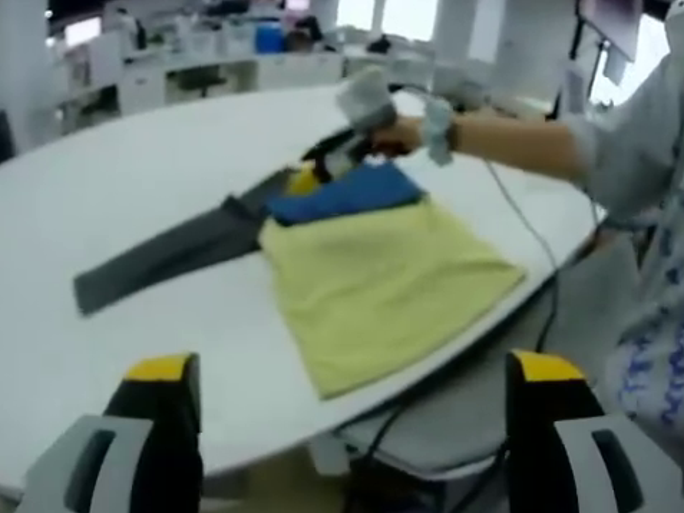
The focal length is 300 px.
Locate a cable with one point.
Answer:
(539, 245)

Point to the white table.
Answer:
(66,222)

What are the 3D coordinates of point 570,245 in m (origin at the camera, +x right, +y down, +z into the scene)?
(0.483, -0.012, 0.515)

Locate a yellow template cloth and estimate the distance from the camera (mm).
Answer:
[382, 281], 412 mm

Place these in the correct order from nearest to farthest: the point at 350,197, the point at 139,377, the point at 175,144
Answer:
the point at 139,377
the point at 350,197
the point at 175,144

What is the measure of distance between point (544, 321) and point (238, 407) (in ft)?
1.401

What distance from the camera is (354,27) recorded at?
439.3 centimetres

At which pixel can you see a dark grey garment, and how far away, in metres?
[167,260], 0.397 metres

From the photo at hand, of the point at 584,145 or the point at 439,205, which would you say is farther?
the point at 439,205

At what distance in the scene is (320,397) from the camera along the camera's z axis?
291 millimetres

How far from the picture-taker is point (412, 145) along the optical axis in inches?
14.65

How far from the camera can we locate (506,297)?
1.344ft

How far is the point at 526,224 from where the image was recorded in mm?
556

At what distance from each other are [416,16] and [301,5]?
2004mm

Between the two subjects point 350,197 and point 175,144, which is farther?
point 175,144

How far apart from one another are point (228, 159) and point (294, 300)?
423 mm

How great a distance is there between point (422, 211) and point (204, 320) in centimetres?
40.7

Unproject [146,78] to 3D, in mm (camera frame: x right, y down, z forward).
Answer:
(-1496, -1300, 1650)

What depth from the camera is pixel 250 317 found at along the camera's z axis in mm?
354

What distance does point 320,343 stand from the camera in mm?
335

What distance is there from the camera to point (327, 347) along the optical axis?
33.2 cm
